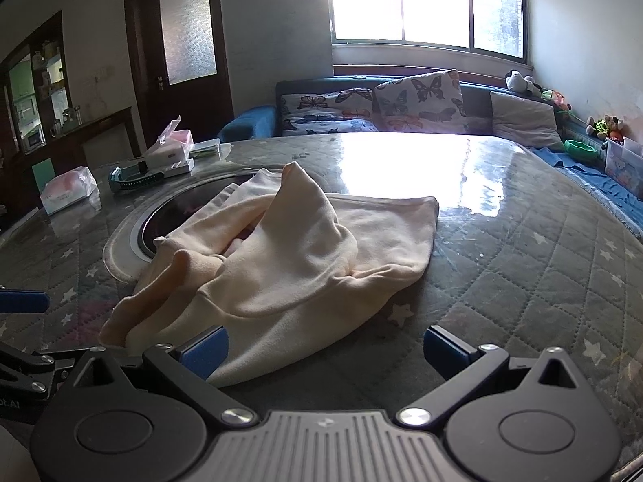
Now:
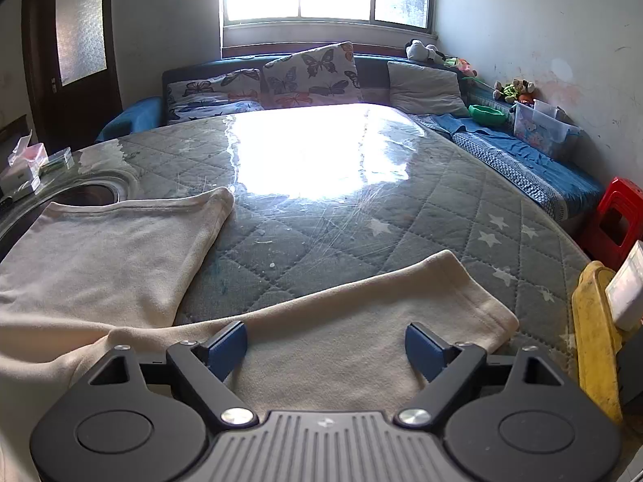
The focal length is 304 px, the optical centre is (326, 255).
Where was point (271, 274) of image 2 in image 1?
[484, 261]
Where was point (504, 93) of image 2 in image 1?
[596, 129]
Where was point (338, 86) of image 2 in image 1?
[445, 113]
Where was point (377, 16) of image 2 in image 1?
[477, 44]
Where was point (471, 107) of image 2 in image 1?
[567, 142]
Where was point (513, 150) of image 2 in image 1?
[604, 188]
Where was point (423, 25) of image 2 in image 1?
[519, 54]
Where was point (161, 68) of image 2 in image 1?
[274, 79]
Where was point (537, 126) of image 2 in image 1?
[626, 164]
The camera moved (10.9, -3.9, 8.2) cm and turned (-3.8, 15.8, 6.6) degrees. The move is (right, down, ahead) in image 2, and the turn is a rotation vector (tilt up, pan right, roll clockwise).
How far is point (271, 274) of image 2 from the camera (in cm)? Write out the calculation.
Match in image 1: (484, 261)
Lens distortion: too large to triangulate
Depth ≈ 20.4 cm
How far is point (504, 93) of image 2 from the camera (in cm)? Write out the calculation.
Match in image 1: (596, 129)
Lens distortion: too large to triangulate
Depth ≈ 172.1 cm
